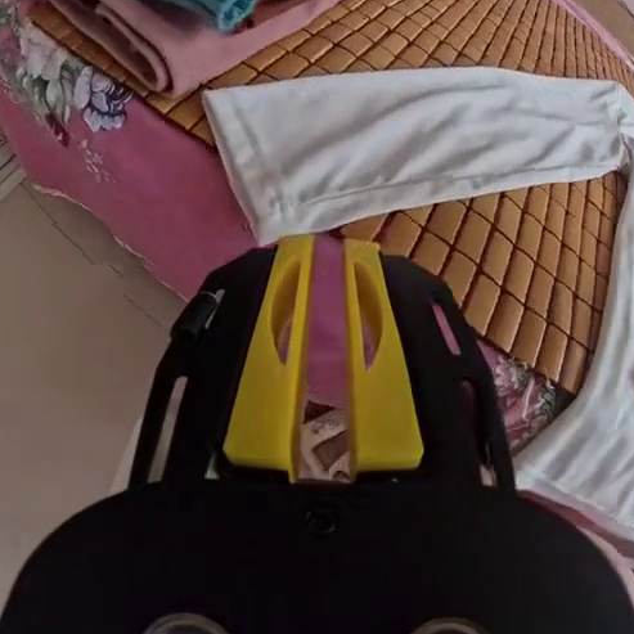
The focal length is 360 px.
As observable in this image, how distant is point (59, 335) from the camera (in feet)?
2.359

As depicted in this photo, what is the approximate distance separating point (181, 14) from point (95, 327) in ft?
2.364

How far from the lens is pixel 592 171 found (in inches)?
13.63

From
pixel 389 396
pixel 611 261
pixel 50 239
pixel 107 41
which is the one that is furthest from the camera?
pixel 50 239

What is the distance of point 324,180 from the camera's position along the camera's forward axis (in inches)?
10.13

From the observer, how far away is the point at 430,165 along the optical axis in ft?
0.927

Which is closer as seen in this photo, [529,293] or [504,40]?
[529,293]

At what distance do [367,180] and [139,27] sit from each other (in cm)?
21.5

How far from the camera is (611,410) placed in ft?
0.876

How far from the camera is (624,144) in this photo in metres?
0.384

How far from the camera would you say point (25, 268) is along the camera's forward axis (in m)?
0.716

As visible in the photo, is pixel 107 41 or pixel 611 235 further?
pixel 611 235

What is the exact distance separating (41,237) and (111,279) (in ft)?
0.749

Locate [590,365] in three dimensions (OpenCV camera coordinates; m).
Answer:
(0.244, 0.056, 0.274)

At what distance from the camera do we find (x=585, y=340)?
284 mm

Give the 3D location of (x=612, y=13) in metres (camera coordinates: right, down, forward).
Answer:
(1.144, -1.077, 0.747)

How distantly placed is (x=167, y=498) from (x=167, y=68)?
0.898 ft

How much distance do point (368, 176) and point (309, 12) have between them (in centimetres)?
19.3

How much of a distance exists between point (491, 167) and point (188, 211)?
0.280 m

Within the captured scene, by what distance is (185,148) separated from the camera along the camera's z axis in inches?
9.82

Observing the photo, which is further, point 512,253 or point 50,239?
point 50,239

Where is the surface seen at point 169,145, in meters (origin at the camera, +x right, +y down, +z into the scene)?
(-0.119, -0.129, 0.251)

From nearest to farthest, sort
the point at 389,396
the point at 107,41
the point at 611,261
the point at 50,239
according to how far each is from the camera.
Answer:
1. the point at 389,396
2. the point at 107,41
3. the point at 611,261
4. the point at 50,239
